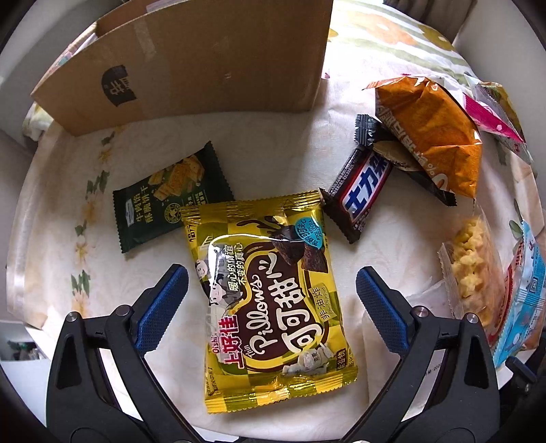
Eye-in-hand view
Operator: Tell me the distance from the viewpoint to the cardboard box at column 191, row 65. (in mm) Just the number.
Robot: 112
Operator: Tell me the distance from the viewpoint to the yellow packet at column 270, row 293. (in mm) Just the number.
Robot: 95
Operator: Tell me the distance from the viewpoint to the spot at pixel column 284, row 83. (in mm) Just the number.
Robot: 130
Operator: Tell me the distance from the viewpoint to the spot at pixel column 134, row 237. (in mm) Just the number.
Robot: 132
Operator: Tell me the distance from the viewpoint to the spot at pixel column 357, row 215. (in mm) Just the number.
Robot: 118
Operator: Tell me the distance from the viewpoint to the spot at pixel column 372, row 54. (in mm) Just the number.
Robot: 185
